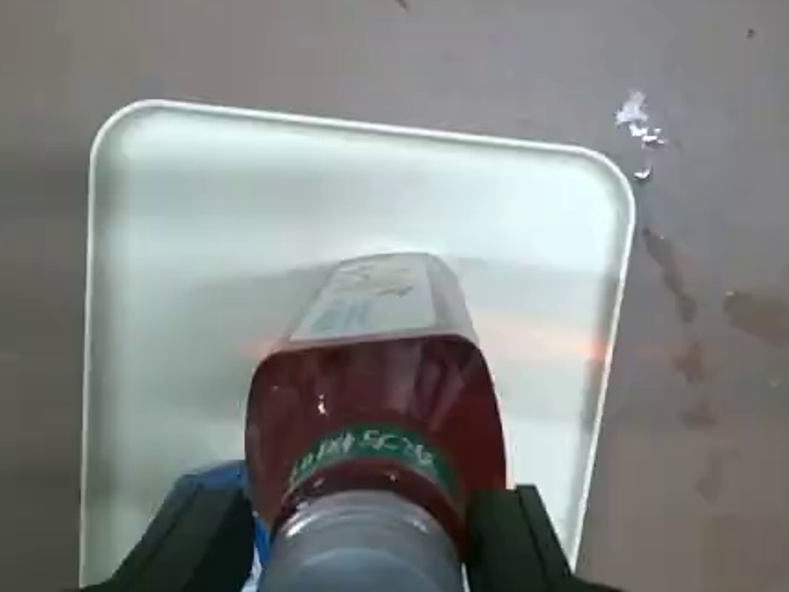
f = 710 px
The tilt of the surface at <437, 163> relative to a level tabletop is 0 deg.
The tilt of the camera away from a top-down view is 11 deg.
